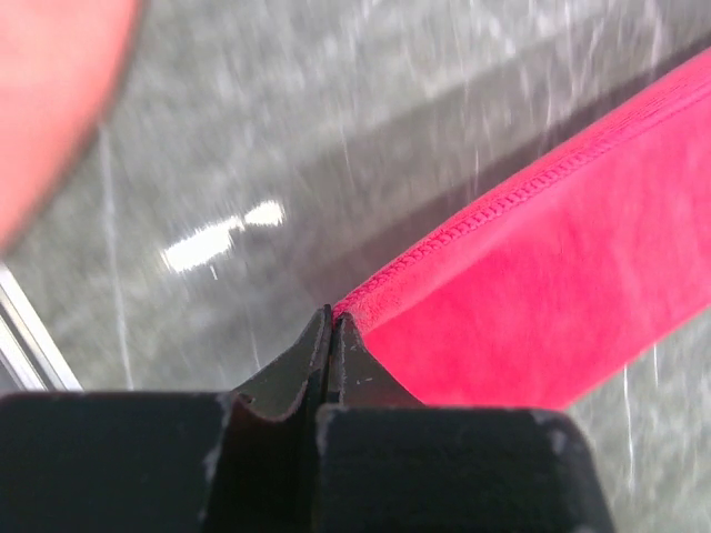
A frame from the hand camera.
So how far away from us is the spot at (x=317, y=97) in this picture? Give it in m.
Looks like 0.274 m.
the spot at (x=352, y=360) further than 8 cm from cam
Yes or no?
yes
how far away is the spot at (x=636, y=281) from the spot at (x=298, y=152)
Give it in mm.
Close to 254 mm.
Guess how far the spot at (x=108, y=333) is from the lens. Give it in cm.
It's roughly 25.5 cm from the lens.
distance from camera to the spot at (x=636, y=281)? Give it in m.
I'd estimate 0.310 m.
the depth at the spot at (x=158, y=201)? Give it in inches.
Roughly 10.1 in from the viewpoint.
